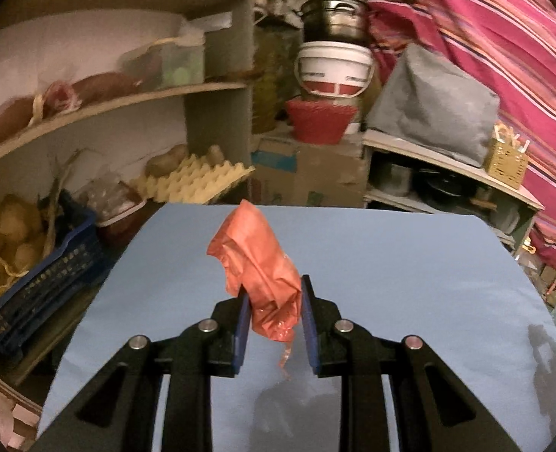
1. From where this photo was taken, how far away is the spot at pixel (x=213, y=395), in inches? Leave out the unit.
6
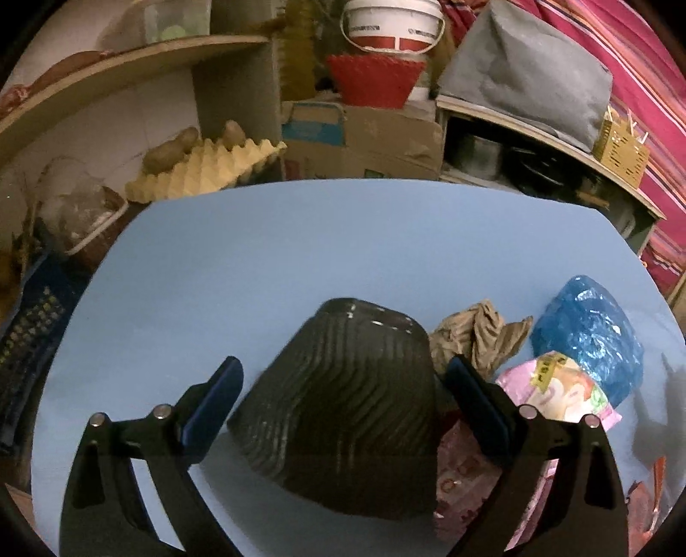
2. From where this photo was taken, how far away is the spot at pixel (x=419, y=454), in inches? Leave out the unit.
3
